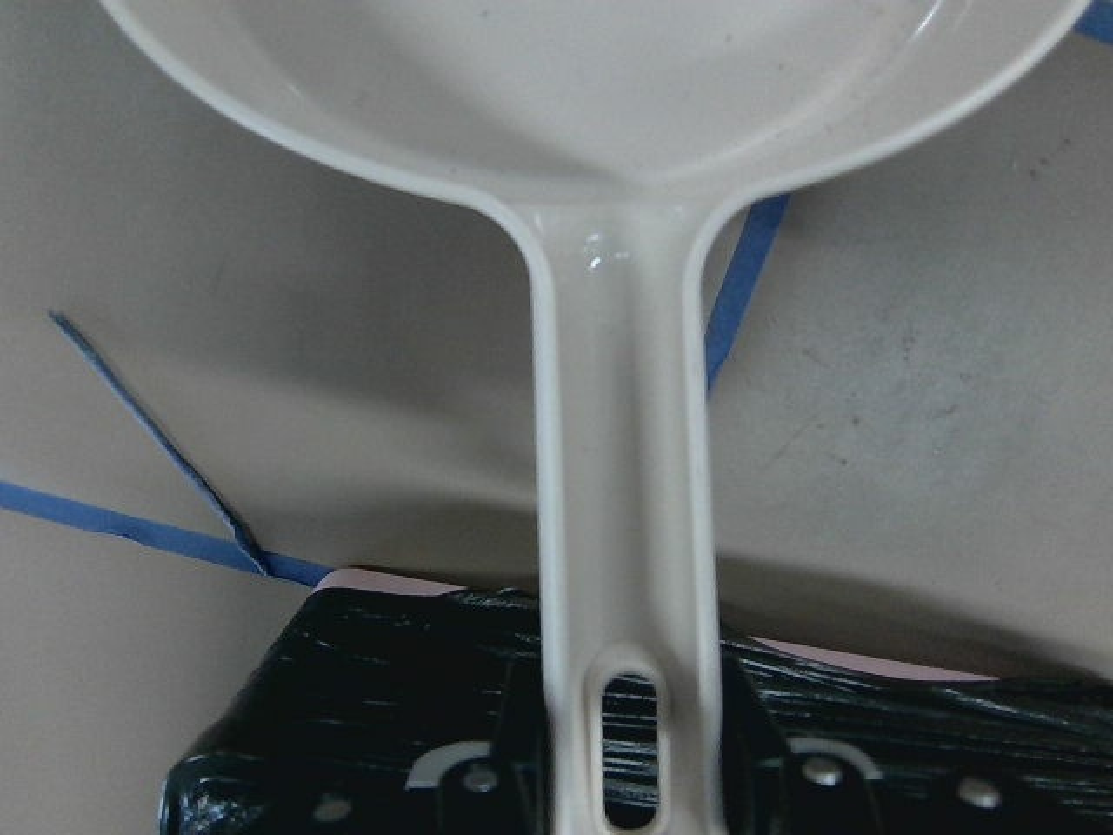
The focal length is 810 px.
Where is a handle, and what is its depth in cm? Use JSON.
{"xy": [628, 548], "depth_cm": 14.6}
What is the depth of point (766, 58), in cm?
16.4
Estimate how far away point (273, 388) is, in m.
0.254
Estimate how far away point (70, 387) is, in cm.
25.3
